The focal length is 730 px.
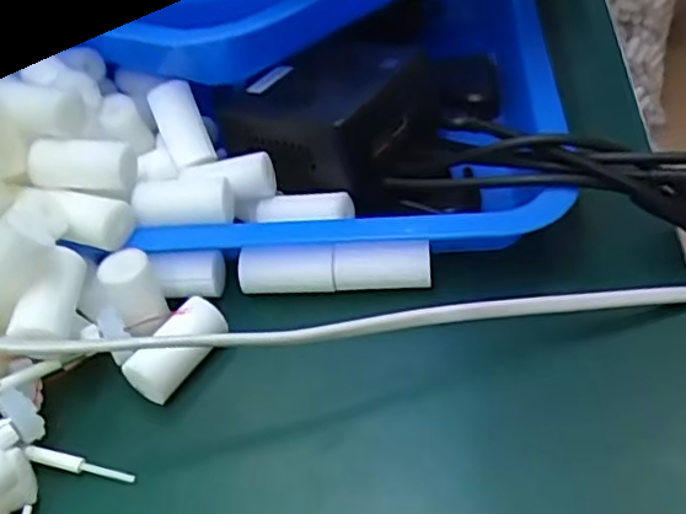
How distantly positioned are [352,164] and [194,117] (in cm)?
7.9

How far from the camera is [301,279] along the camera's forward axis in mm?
302

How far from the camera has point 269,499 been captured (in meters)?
0.24

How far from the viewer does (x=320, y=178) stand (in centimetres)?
31.7

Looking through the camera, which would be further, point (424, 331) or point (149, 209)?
point (149, 209)

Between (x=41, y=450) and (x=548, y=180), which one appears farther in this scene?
(x=548, y=180)

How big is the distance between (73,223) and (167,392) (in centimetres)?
7.7

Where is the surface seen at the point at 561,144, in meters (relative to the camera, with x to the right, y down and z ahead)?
(0.088, -0.045, 0.293)

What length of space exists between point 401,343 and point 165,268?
0.11 m

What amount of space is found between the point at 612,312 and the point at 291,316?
0.13 metres

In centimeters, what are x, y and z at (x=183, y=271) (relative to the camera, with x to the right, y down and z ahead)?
(-6.7, 0.6, 30.4)

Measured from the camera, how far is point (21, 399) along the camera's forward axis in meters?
0.26

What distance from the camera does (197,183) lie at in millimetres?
308

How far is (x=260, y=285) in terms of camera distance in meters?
0.31

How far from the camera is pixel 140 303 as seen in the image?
0.916 ft

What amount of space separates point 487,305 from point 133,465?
0.14 meters

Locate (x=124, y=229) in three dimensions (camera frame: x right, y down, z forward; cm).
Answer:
(-8.8, -1.1, 29.2)

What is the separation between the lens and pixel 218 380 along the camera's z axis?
276mm

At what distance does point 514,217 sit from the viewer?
28.1 centimetres

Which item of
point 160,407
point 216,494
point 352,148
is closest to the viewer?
point 216,494

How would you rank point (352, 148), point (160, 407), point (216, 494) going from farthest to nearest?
point (352, 148)
point (160, 407)
point (216, 494)

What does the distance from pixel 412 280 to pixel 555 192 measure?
6.7 centimetres

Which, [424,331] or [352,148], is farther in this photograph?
[352,148]
